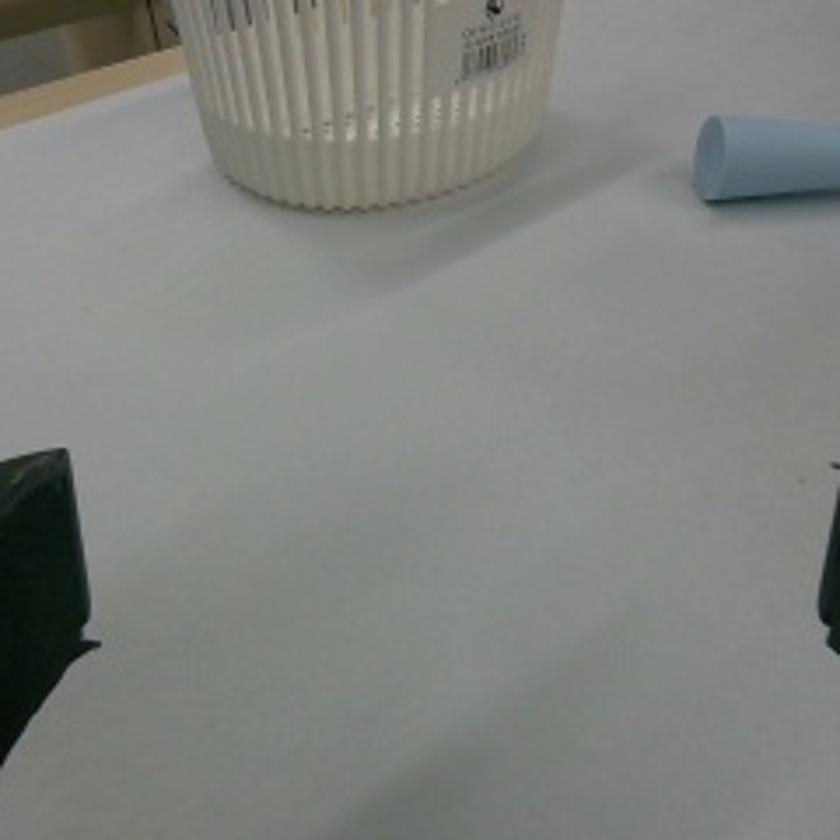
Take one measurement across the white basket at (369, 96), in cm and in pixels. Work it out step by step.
True size ≈ 13.3 cm
Edges: (201, 105), (544, 105)
Size in pixels = 544 - 201 = 343 px
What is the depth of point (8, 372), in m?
0.238
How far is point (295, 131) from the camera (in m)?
0.271
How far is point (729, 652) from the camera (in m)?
0.166
